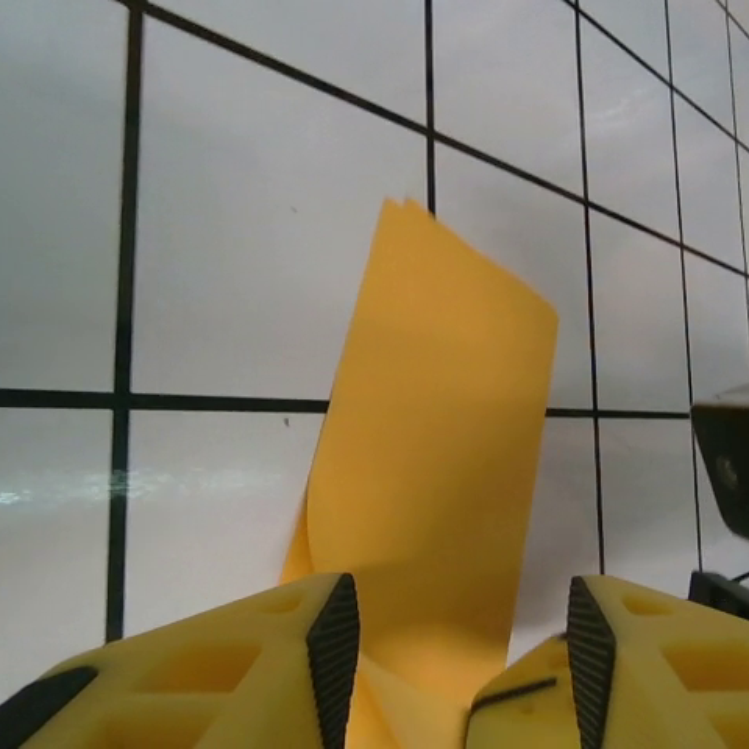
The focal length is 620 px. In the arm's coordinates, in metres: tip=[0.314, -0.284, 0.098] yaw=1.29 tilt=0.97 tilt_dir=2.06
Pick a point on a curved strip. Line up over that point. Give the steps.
Curved strip: pixel (443, 453)
Going straight down, the gripper lands at: (207, 552)
Error right in the picture ≈ 0.082 m
Error up in the picture ≈ 0.027 m
Picture right, in the arm's axes = (cos(yaw), sin(yaw)) = (cos(1.29), sin(1.29)) = (0.277, 0.961)
Picture up, in the arm's axes = (-sin(yaw), cos(yaw)) = (-0.961, 0.277)
Move = error right × picture right + error up × picture up = 0.082 × (0.277, 0.961) + 0.027 × (-0.961, 0.277) = (-0.003, 0.086) m
New position = tip + move = (0.314, -0.284) + (-0.003, 0.086) = (0.311, -0.198) m
Length of the move = √((-0.003)² + 0.086²) = 0.086 m
Lined up already (within 0.02 m)? 0.086 ≥ 0.02, so no
